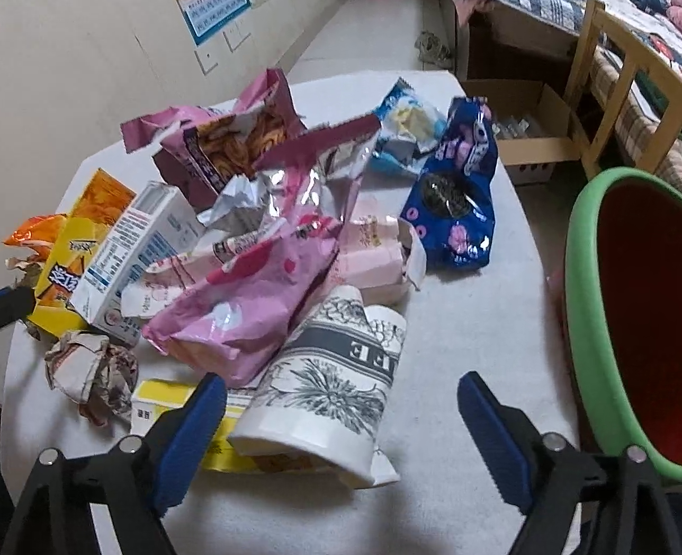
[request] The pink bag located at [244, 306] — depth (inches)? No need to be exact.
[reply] 5
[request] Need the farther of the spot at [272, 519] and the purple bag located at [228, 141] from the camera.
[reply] purple bag located at [228, 141]
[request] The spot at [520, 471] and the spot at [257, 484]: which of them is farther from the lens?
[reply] spot at [257, 484]
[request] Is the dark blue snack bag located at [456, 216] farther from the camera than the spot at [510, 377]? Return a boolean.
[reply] true
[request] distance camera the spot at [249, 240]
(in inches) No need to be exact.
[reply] 7
